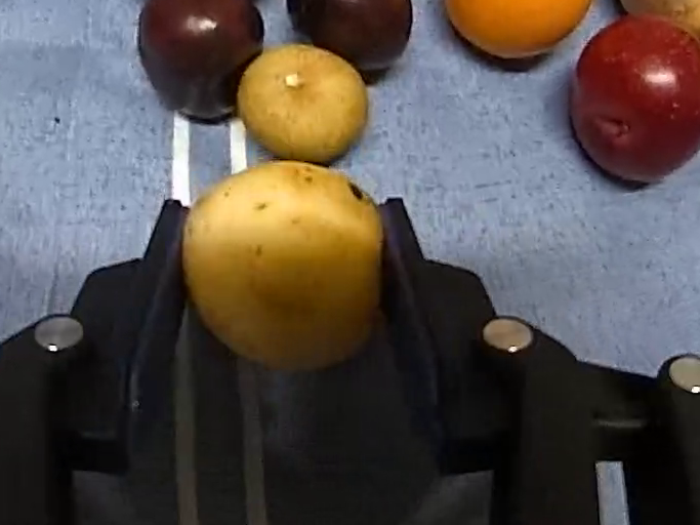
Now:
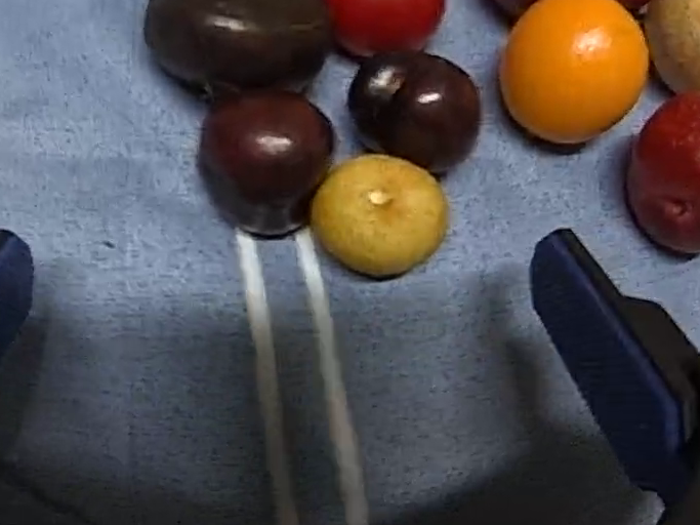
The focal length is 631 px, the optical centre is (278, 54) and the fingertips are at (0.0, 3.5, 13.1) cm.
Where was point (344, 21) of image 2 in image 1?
out of view
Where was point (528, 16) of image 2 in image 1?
out of view
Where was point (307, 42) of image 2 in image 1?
out of view
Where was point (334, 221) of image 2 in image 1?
[250, 101]
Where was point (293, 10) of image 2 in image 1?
out of view
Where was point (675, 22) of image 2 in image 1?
out of view
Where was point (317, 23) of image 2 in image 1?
out of view
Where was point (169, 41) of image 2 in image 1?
out of view
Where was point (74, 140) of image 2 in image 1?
[38, 29]
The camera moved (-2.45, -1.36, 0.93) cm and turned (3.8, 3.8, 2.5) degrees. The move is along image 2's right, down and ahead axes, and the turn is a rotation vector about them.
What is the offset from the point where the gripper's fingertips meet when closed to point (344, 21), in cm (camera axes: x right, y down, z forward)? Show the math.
Match in image 1: out of view, so can't triangulate
Estimated depth ≈ 15.4 cm
Right of the camera = (x − centre x) × depth / focal length = (344 − 278) × 15.4 / 631 = 1.6 cm
Down from the camera = (y − centre y) × depth / focal length = (21 − 54) × 15.4 / 631 = -0.8 cm
Offset = (right, down, depth) − fingertips = (1.6, -0.8, 15.4) − (0.0, 3.5, 13.1) = (1.6, -4.3, 2.3) cm
Between the fingers? no
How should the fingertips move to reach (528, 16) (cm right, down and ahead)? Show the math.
Match in image 1: out of view, so can't triangulate
Estimated depth ≈ 14.5 cm
Right of the camera ≈ 6.1 cm
Down from the camera ≈ -0.9 cm
Offset = (right, down, depth) − fingertips = (6.1, -0.9, 14.5) − (0.0, 3.5, 13.1) = (6.1, -4.4, 1.4) cm
Between the fingers? no
